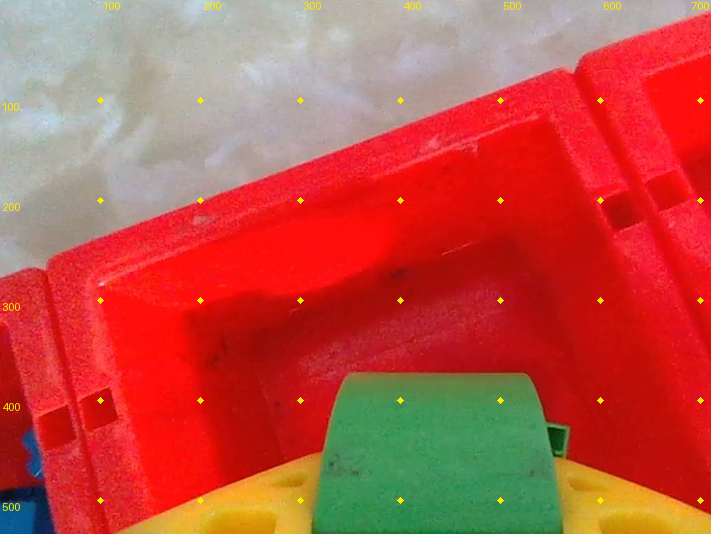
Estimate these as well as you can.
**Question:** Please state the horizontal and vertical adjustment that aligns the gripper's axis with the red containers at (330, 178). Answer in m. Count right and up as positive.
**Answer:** -0.023, +0.042

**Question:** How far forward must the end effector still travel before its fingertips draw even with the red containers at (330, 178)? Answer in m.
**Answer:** 0.044

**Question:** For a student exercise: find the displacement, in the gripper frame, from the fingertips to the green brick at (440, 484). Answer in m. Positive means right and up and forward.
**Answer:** +0.000, +0.018, -0.017

